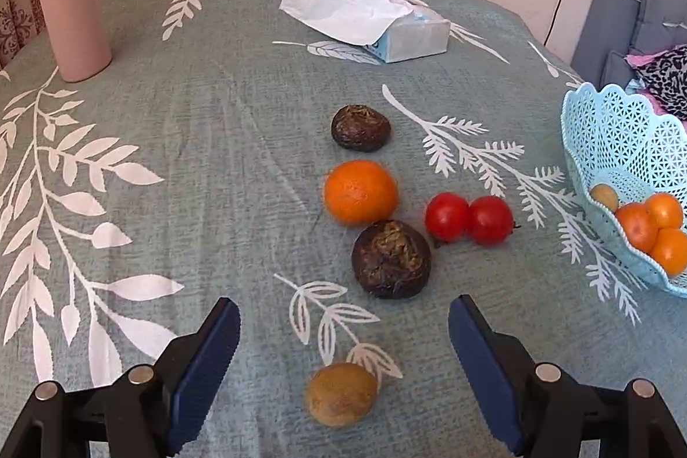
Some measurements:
Which has the larger depth value, the pink tumbler or the dark wrinkled fruit located at column 391, row 258?
=> The pink tumbler.
Before I do anything, I need to know how wide the dark wrinkled fruit located at column 391, row 258 is. [inches]
=> Approx. 1.5 inches.
i need the depth for the tissue box
[inches]
=> Approx. 12.6 inches.
which is nearer, the brownish kiwi-like fruit located at column 340, row 394 or the light-blue lattice basket
=> The brownish kiwi-like fruit.
